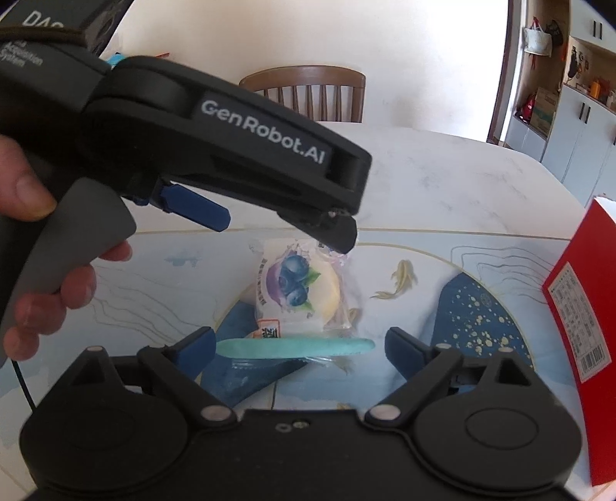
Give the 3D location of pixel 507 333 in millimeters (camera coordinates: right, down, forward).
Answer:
(163, 56, 178)

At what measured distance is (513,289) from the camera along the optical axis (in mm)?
207

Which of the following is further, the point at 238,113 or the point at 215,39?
the point at 215,39

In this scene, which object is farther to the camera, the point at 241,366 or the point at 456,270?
the point at 456,270

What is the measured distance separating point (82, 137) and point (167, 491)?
90 millimetres

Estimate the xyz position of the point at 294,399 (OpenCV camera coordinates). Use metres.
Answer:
(-0.004, 0.082, 0.160)

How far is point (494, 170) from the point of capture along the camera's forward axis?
1.182 ft

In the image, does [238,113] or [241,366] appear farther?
[241,366]

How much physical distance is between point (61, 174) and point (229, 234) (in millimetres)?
196

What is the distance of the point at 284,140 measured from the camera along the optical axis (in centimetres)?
6.8

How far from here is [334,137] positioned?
7.0 centimetres

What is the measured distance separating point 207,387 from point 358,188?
154 millimetres

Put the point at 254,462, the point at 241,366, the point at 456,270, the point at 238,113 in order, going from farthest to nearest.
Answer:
1. the point at 456,270
2. the point at 241,366
3. the point at 238,113
4. the point at 254,462

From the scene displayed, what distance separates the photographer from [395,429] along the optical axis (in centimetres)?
5.1

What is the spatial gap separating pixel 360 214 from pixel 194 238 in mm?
166

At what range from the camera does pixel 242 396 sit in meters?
0.161

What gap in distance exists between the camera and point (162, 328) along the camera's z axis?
195 millimetres

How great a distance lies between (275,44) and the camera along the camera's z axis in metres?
0.821

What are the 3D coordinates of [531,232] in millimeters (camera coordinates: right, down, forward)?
(276, -36, 260)

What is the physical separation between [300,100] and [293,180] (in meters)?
1.058

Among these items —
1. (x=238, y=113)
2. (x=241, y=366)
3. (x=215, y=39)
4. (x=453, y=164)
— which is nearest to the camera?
(x=238, y=113)

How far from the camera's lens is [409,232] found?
261 mm

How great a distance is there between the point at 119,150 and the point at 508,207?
39.2cm
